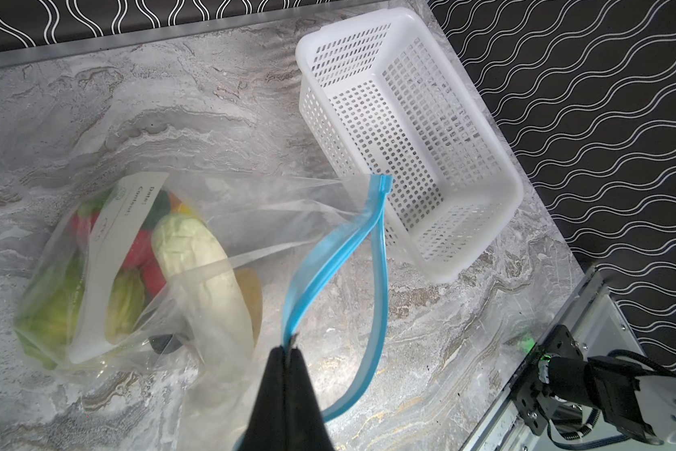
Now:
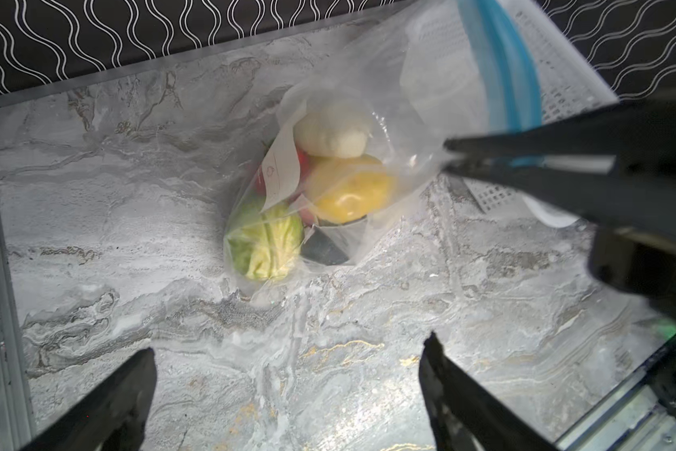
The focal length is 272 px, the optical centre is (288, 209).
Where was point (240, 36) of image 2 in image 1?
[97, 34]
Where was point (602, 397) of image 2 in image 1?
[477, 422]
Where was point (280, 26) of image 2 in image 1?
[156, 24]
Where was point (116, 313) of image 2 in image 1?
out of view
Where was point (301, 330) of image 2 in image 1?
[171, 432]
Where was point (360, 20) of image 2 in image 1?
[258, 26]
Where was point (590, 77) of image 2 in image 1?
[476, 115]
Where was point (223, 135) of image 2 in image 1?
[63, 179]
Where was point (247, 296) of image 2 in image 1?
[95, 403]
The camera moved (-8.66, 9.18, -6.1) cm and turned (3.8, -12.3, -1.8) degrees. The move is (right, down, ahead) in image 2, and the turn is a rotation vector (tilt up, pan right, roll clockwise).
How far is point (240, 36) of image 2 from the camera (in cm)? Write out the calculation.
Match in image 1: (97, 34)
Lens distortion: small, but non-square pixels can throw off triangulation
Depth ≈ 51.7 cm
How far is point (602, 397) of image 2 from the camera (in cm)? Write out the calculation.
Match in image 1: (477, 422)
Lens distortion: small, but non-square pixels can throw off triangulation
Depth ≈ 38.8 cm
